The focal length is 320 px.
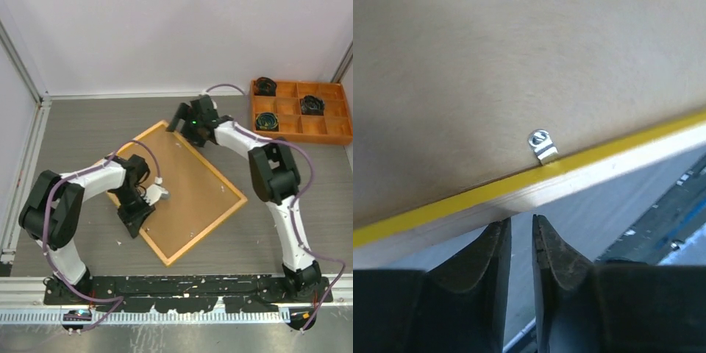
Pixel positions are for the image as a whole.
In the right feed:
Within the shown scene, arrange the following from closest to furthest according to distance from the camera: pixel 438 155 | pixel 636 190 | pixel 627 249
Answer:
pixel 438 155, pixel 636 190, pixel 627 249

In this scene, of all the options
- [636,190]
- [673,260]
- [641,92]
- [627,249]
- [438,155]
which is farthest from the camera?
[673,260]

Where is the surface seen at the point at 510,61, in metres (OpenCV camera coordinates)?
(-0.006, -0.037, 0.104)

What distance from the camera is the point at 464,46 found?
0.308ft

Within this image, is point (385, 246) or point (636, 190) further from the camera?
point (636, 190)

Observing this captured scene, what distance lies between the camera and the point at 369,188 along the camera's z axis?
0.115 metres

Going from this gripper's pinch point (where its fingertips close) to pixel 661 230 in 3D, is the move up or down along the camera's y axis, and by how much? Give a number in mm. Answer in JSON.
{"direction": "down", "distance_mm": 27}

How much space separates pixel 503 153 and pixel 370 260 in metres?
0.072

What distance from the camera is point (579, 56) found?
0.114 m

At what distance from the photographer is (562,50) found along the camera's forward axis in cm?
11.0

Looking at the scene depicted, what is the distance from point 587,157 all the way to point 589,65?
0.153ft

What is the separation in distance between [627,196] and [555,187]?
73 millimetres

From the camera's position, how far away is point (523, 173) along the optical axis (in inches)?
5.68

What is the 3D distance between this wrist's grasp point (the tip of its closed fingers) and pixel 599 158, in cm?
4.7

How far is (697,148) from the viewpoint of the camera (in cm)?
19.7

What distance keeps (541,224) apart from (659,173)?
0.367 ft

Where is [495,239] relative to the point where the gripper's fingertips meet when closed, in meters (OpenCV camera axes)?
(-0.006, 0.002, -0.046)

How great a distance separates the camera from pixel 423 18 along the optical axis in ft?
0.275

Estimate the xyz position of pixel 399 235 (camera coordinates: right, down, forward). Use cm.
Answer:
(-5.4, 2.4, 13.0)

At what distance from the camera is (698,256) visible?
14.86 inches

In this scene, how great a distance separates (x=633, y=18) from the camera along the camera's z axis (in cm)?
11.3

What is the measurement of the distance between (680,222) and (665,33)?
0.191 m

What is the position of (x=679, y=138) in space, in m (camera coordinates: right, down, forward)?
(0.080, -0.020, 0.170)

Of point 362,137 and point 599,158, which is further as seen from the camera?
point 599,158

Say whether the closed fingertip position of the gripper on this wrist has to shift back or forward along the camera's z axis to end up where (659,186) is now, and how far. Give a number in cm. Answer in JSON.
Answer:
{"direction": "forward", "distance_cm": 6.2}

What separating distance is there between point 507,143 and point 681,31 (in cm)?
8.2

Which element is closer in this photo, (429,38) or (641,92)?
(429,38)
